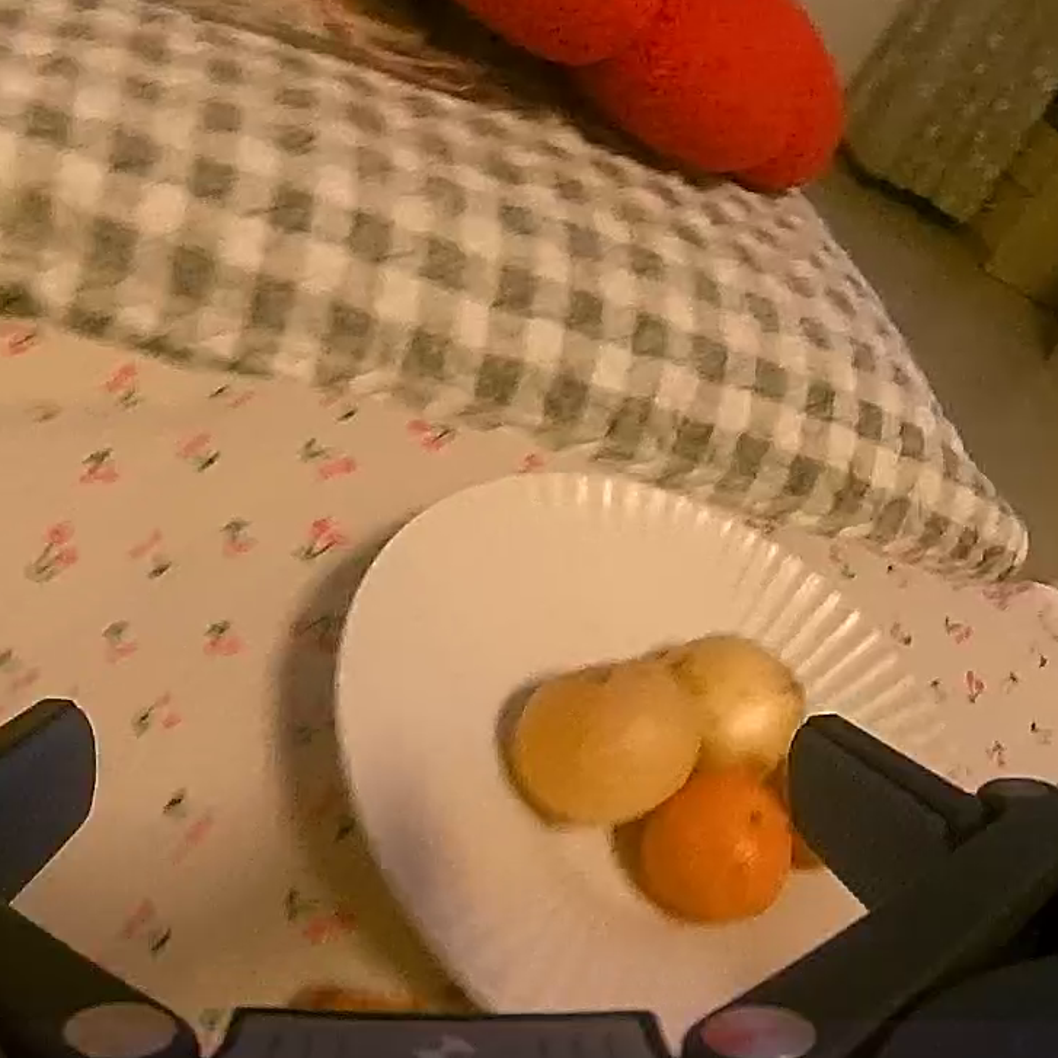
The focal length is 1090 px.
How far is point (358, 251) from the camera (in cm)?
38.0
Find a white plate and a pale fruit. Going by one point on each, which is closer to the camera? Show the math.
White plate: pixel (527, 578), depth ≈ 32.6 cm
Pale fruit: pixel (607, 742), depth ≈ 27.0 cm
Compare the depths: 27.0 < 32.6
Answer: pale fruit
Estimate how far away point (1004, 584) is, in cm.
51.4
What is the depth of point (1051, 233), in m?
2.10
